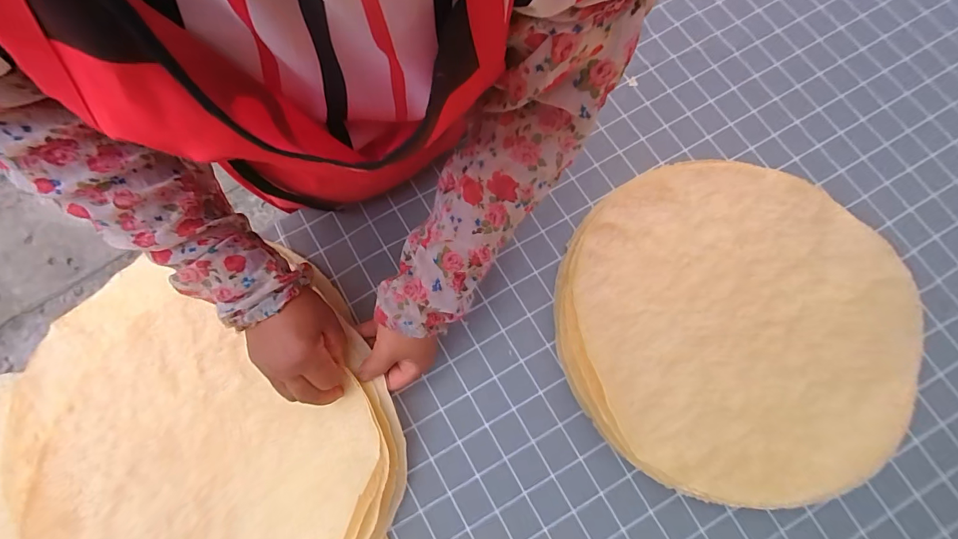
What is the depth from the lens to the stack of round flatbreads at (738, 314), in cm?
44.7
